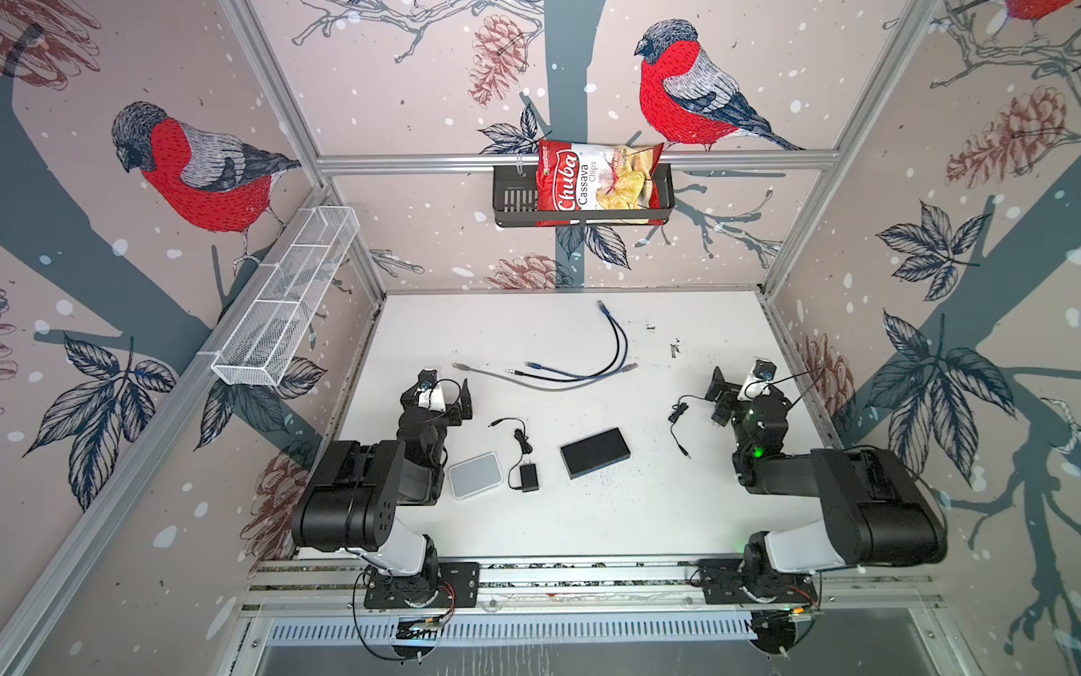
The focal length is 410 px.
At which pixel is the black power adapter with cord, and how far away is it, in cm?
(528, 471), 86.6 cm
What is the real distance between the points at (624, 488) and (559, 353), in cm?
37.8
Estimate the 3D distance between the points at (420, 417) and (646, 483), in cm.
49.0
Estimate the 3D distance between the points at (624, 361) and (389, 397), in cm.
60.1
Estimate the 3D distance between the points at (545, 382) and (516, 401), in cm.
8.8
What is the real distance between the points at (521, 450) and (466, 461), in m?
0.12
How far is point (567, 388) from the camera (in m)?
1.02
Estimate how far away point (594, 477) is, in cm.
87.5
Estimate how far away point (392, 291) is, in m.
1.28
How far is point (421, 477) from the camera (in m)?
0.66
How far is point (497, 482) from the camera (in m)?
0.85
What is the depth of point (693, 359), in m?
1.09
